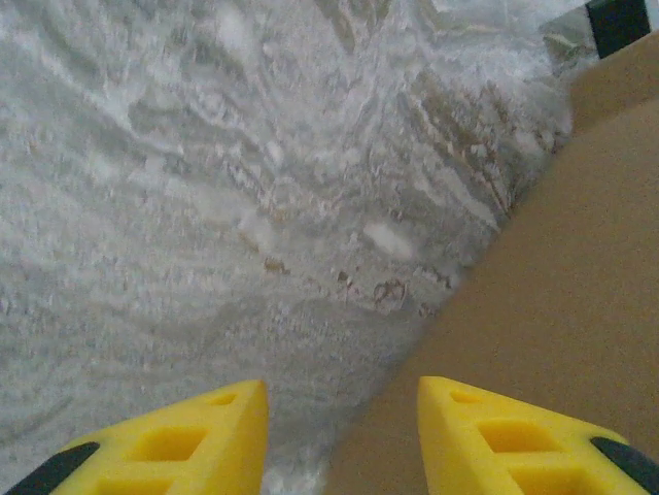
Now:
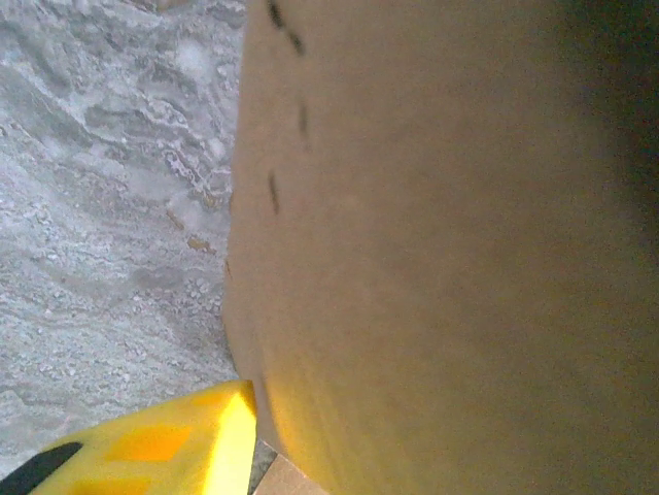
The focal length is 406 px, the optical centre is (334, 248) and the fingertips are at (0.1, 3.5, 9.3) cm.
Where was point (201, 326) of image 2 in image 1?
[287, 348]
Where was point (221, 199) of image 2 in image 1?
[288, 213]
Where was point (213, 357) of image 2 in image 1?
[300, 373]
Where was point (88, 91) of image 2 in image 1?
[124, 79]
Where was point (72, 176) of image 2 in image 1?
[133, 204]
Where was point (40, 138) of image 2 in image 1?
[82, 153]
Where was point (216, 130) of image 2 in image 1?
[272, 130]
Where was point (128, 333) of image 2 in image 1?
[226, 370]
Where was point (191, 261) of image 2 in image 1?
[270, 285]
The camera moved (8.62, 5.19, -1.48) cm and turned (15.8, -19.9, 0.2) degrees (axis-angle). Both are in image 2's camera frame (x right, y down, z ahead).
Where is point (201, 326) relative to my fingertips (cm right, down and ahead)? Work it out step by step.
In image 1: (287, 348)
Lens distortion: small
Without the rotation = (287, 348) rotated by (-15.8, 19.9, -0.2) degrees = (434, 484)
Parallax in x = 434 - 201 = 233 px
Pixels from centre = 434 - 334 = 100 px
Depth = (focal length * move right - pixels from centre * move ahead) / parallax = (406 * 8.62 - 100 * (-1.48)) / 233 = (3499.72 - (-148)) / 233 = 3647.72 / 233 = 15.7 cm
Right of the camera = (x - centre x) * depth / focal length = (201 - 334) * 15.7 / 406 = -5.1 cm
Down from the camera = (y - centre y) * depth / focal length = (326 - 248) * 15.7 / 406 = 3.0 cm
From the fingertips = (right, down, depth) - fingertips = (-5.1, 3.0, 15.7) - (0.1, 3.5, 9.3) = (-5.2, -0.5, 6.4) cm
If I closed now, would that point be between the fingertips? no
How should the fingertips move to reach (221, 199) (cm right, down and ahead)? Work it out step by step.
In image 1: (288, 213)
Lens distortion: small
Without the rotation = (288, 213) rotated by (-15.8, 19.9, -0.2) degrees = (432, 328)
Parallax in x = 432 - 221 = 211 px
Pixels from centre = 432 - 334 = 98 px
Depth = (focal length * move right - pixels from centre * move ahead) / parallax = (406 * 8.62 - 98 * (-1.48)) / 211 = (3499.72 - (-145.04)) / 211 = 3644.76 / 211 = 17.3 cm
Right of the camera = (x - centre x) * depth / focal length = (221 - 334) * 17.3 / 406 = -4.8 cm
Down from the camera = (y - centre y) * depth / focal length = (199 - 248) * 17.3 / 406 = -2.1 cm
From the fingertips = (right, down, depth) - fingertips = (-4.8, -2.1, 17.3) - (0.1, 3.5, 9.3) = (-4.9, -5.6, 8.0) cm
If I closed now, would that point be between the fingertips? no
